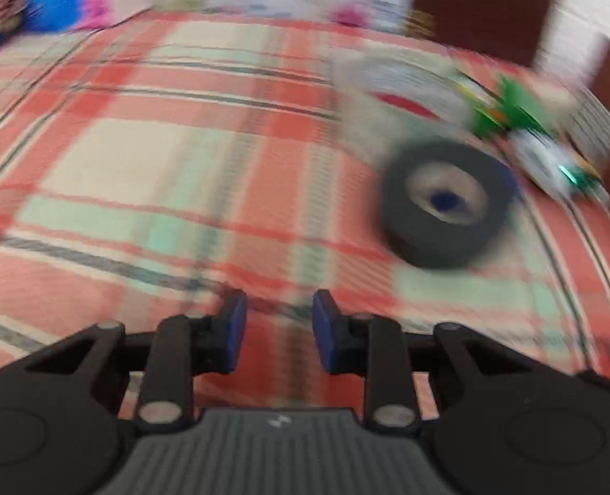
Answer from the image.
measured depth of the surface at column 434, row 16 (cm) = 41
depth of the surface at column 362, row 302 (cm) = 17
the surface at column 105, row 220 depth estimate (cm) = 18
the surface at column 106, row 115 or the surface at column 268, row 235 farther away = surface at column 106, row 115
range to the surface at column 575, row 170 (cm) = 23
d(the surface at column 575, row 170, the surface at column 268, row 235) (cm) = 22
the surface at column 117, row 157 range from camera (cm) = 21
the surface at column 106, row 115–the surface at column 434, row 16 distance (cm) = 39
